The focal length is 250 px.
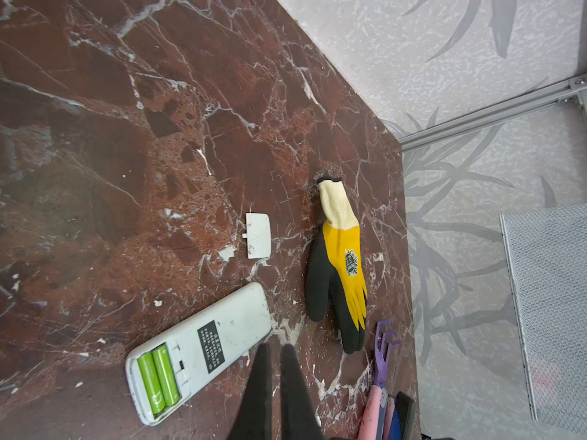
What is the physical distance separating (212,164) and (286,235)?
0.417 feet

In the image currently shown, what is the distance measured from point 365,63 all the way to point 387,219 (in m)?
0.322

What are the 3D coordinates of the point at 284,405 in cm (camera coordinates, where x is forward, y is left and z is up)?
(6.6, 0.3, -4.6)

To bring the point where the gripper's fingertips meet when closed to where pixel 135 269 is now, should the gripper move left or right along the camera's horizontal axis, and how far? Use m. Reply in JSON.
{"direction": "left", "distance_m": 0.120}

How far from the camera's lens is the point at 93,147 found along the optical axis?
0.178 m

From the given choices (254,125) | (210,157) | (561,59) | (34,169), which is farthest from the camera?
(561,59)

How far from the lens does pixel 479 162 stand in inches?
26.18

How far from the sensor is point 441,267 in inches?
26.42

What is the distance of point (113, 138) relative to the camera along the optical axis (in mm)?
189

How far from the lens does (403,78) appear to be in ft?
1.877

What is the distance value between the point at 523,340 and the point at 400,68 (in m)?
0.545

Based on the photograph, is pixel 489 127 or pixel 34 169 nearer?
pixel 34 169

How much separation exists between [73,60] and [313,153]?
0.300m

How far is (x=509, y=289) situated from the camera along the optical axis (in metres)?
0.585

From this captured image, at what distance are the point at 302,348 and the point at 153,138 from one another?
0.285 m

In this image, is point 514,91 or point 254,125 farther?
point 514,91

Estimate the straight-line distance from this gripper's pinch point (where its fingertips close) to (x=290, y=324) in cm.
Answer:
22.9

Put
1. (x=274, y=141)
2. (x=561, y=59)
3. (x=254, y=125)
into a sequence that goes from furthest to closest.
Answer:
(x=561, y=59) → (x=274, y=141) → (x=254, y=125)

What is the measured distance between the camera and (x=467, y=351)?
1.981ft

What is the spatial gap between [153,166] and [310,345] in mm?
278

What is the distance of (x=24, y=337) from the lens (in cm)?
14.0

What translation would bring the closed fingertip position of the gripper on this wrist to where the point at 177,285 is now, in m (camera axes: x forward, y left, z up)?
(0.119, 0.097, -0.004)

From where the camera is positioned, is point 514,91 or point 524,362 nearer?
point 524,362

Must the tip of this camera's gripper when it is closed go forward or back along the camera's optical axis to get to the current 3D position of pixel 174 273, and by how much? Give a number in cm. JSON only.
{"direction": "forward", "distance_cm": 11.8}

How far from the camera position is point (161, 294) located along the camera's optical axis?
20.3cm

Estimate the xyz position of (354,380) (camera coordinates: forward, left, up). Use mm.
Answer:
(404, -97, -241)

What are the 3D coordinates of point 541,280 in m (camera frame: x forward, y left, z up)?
(0.506, -0.478, -0.109)
